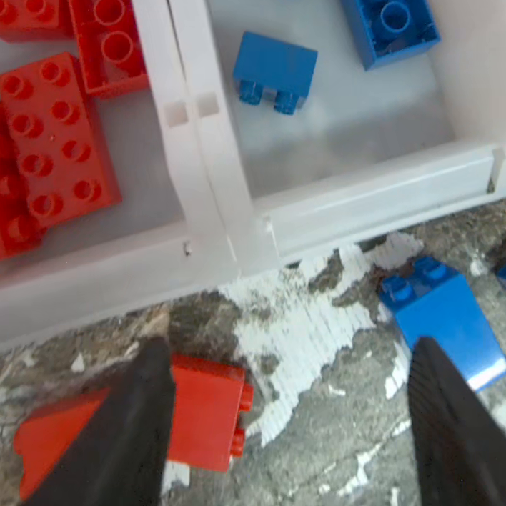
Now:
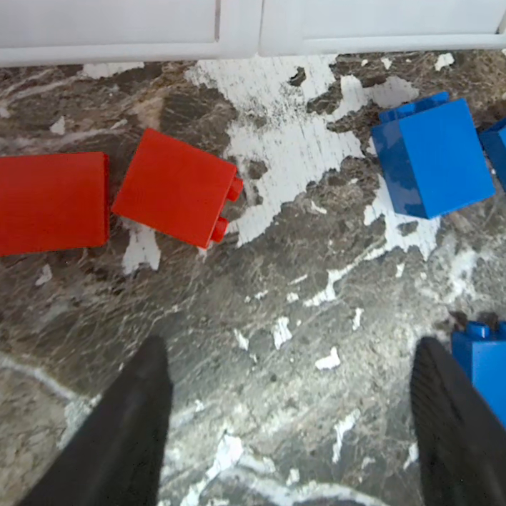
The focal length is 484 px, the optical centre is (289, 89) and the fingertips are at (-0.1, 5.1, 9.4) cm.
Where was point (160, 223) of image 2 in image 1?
[179, 455]
